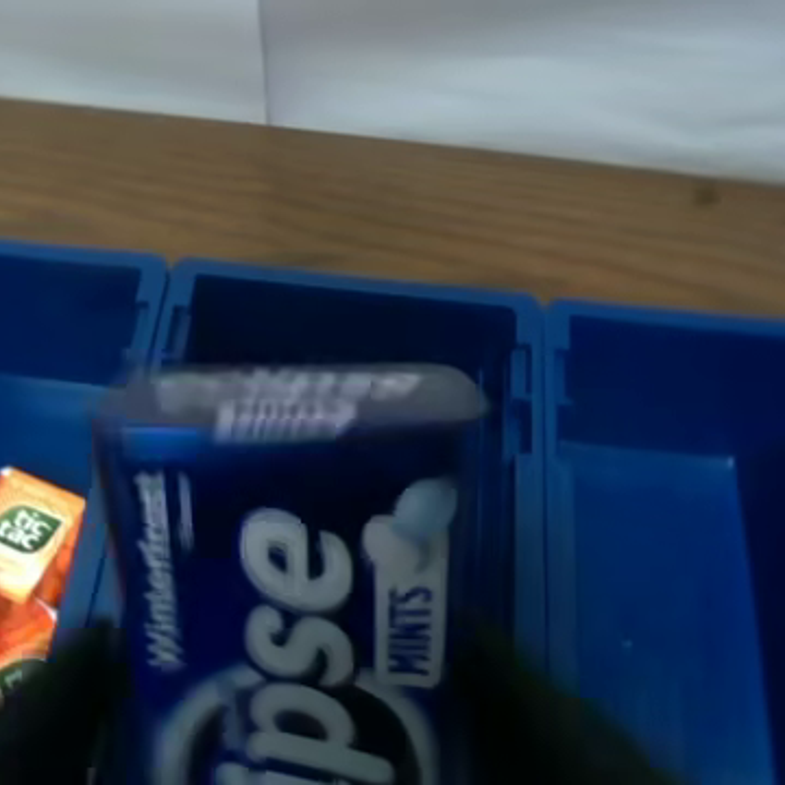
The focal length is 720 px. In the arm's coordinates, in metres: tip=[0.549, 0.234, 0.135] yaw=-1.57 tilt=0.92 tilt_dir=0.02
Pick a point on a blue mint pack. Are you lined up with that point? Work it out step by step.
Blue mint pack: at (291, 589)
Spot straight below the gripper: (299, 618)
Gap right in the picture ≈ 0.000 m
Gap up in the picture ≈ 0.000 m
Picture right, in the arm's axes = (cos(yaw), sin(yaw)) = (cos(-1.57), sin(-1.57)) = (0.001, -1.000)
Picture up, in the arm's axes = (-sin(yaw), cos(yaw)) = (1.000, 0.001)
Move = gap right × picture right + gap up × picture up = 0.000 × (0.001, -1.000) + 0.000 × (1.000, 0.001) = (0.000, 0.000) m
New position = tip + move = (0.549, 0.234) + (0.000, 0.000) = (0.549, 0.234) m
Length of the move = √(0.000² + 0.000²) = 0.000 m
Lined up (within 0.02 m)? 0.000 < 0.02, so yes
